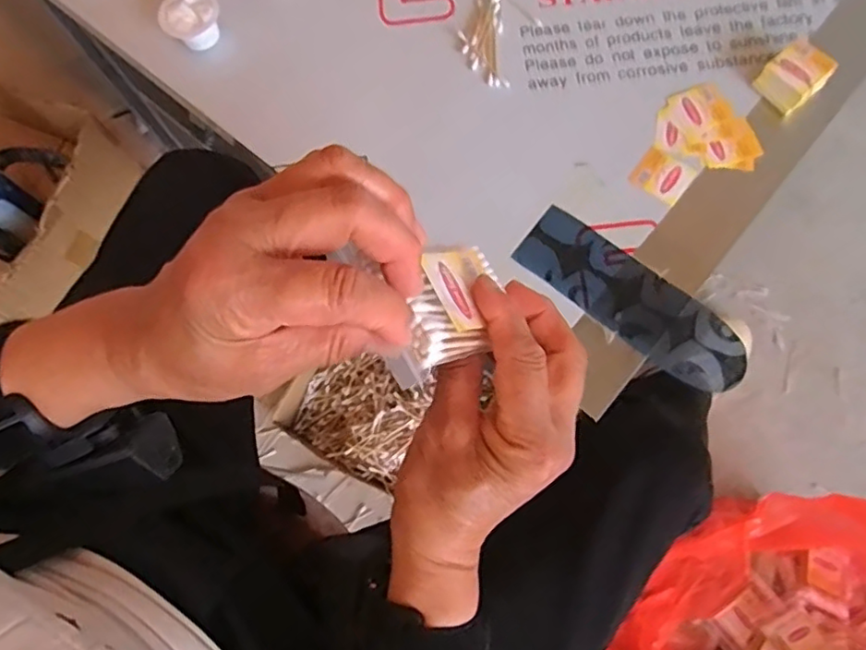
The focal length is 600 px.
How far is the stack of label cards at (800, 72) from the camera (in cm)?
50.7
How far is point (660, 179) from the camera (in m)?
0.501
